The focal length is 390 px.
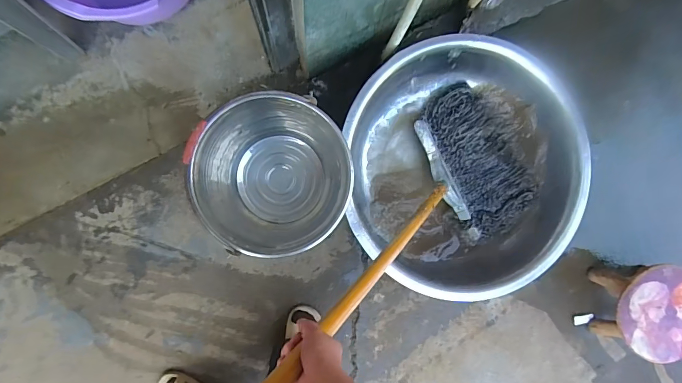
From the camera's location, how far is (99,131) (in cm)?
102.1

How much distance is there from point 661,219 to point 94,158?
1.687 meters

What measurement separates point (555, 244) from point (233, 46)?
1015 millimetres

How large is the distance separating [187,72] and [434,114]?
0.696 metres

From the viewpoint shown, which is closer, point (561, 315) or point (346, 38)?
point (346, 38)

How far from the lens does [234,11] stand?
1074 millimetres

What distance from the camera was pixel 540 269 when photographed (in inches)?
38.72

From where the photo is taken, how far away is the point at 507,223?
1107mm

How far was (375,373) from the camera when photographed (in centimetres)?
109.3

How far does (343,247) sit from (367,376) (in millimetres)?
364

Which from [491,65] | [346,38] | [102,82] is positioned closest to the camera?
[346,38]

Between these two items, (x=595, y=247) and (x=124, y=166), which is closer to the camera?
(x=124, y=166)

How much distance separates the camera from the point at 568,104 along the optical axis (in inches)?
40.14

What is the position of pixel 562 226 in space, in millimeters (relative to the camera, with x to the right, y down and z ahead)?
(578, 91, 1023)

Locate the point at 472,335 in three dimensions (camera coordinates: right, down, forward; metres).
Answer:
(0.379, 0.418, 1.136)

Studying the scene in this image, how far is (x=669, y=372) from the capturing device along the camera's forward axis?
1268 millimetres

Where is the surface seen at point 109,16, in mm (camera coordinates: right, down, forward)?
(-582, -440, 989)

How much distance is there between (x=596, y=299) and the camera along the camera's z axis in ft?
3.903

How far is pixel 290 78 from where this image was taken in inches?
44.62

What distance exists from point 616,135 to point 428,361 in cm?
90.1

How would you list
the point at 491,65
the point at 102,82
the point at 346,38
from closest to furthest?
the point at 346,38, the point at 102,82, the point at 491,65

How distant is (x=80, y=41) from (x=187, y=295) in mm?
697

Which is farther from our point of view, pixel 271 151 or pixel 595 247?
pixel 595 247
